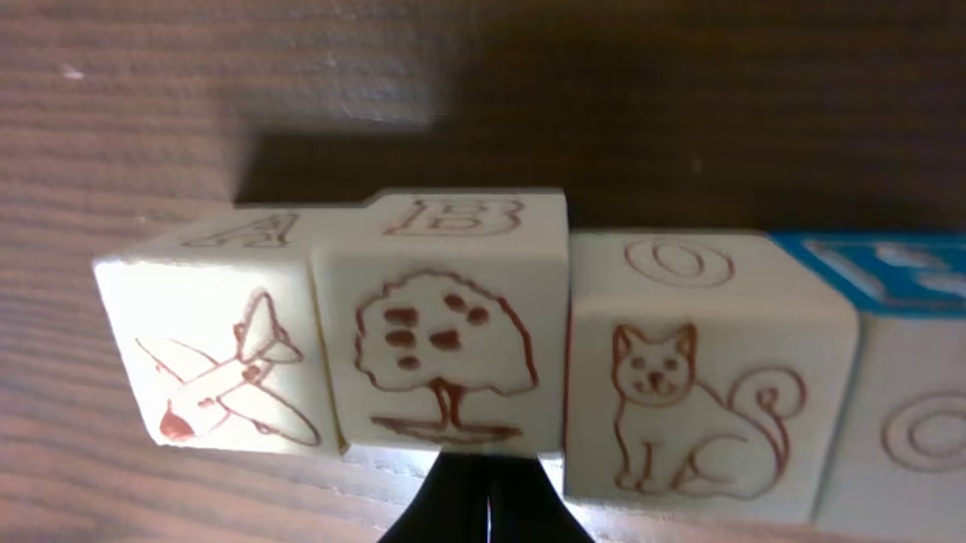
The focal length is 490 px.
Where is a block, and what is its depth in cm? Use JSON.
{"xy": [713, 329], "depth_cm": 5.1}
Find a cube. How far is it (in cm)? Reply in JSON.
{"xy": [206, 288], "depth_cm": 5.9}
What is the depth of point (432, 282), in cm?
5.5
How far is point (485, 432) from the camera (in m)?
0.06
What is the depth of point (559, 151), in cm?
7.7
